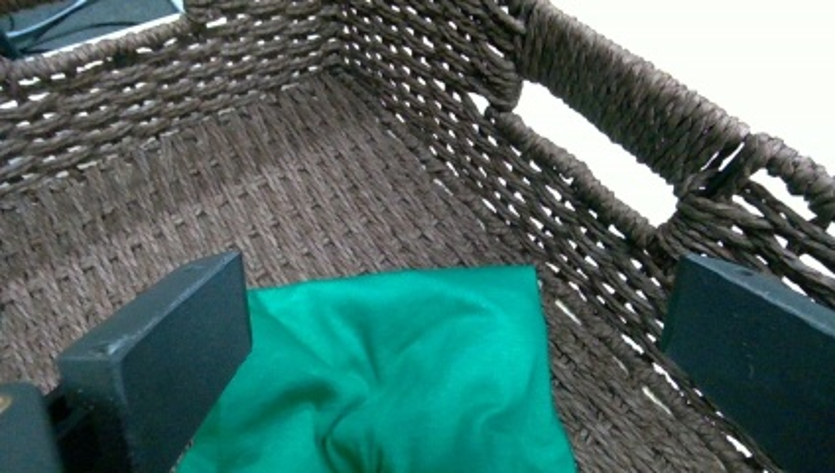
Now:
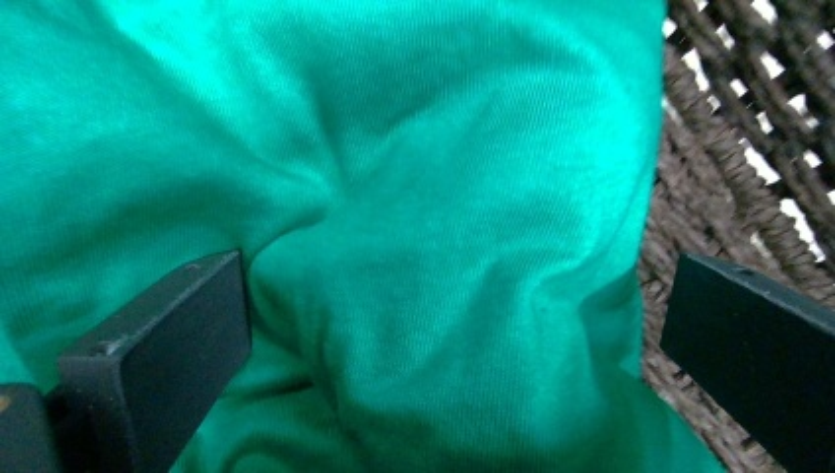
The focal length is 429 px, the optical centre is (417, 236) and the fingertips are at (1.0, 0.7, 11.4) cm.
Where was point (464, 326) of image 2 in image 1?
[451, 448]
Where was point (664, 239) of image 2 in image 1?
[582, 398]
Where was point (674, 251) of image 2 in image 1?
[592, 406]
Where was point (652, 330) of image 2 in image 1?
[588, 464]
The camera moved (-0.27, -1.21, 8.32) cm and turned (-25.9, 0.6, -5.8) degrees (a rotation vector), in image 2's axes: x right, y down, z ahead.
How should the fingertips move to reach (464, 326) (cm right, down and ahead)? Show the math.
Match in image 1: (451, 448)
Lens distortion: small
With the camera's turn undone = (451, 448) rotated by (25.9, -0.6, 5.8) degrees = (433, 241)
Parallax in y = 241 - 326 = -85 px
Pixels from centre = 241 - 236 = 5 px
Depth = (focal length × move down - pixels from centre × move ahead) / parallax = (429 × (-1.21) - 5 × 8.32) / (-85) = (-519.09 - 41.6) / (-85) = -560.69 / (-85) = 6.6 cm
Right of the camera = (x - centre x) × depth / focal length = (464 - 417) × 6.6 / 429 = 0.7 cm
Down from the camera = (y - centre y) × depth / focal length = (326 - 236) × 6.6 / 429 = 1.4 cm
From the fingertips = (right, down, depth) - fingertips = (0.7, 1.4, 6.6) - (1.0, 0.7, 11.4) = (-0.3, 0.7, -4.8) cm
Between the fingers? maybe
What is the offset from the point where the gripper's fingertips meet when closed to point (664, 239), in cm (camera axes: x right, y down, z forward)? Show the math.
Match in image 1: (582, 398)
Lens distortion: small
With the camera's turn undone = (582, 398) rotated by (25.9, -0.6, 5.8) degrees = (559, 211)
Parallax in x = 559 - 664 = -105 px
Pixels from centre = 559 - 417 = 142 px
Depth = (focal length × move right - pixels from centre × move ahead) / parallax = (429 × (-0.27) - 142 × 8.32) / (-105) = (-115.83 - 1181.44) / (-105) = -1297.27 / (-105) = 12.4 cm
Right of the camera = (x - centre x) × depth / focal length = (664 - 417) × 12.4 / 429 = 7.1 cm
Down from the camera = (y - centre y) × depth / focal length = (239 - 236) × 12.4 / 429 = 0.1 cm
From the fingertips = (right, down, depth) - fingertips = (7.1, 0.1, 12.4) - (1.0, 0.7, 11.4) = (6.1, -0.6, 1.0) cm
Between the fingers? no
